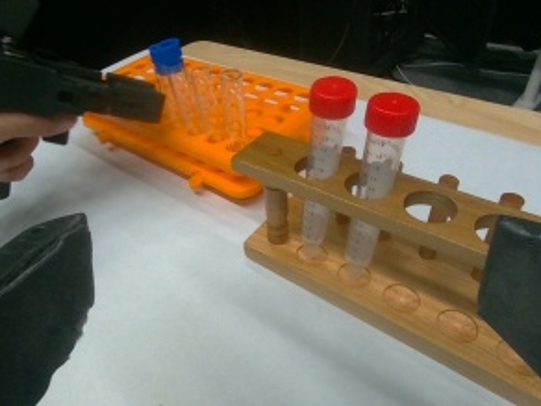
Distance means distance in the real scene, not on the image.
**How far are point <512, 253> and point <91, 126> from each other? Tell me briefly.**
distance from point <512, 253> to point <91, 126> is roughly 0.41 meters

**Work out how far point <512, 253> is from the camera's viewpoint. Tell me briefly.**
Looking through the camera, point <512, 253> is about 0.08 meters away.

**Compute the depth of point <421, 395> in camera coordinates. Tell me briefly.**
Point <421, 395> appears at a camera distance of 0.21 meters.

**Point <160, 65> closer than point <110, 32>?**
yes

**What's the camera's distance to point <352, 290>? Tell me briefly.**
The distance between the lens and point <352, 290> is 0.24 meters.

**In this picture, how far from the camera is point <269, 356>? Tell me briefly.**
Point <269, 356> is at a depth of 0.23 meters.

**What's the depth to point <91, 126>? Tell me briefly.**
Point <91, 126> is at a depth of 0.41 meters.

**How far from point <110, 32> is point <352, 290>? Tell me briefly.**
Between point <352, 290> and point <110, 32>, the distance is 1.30 meters.

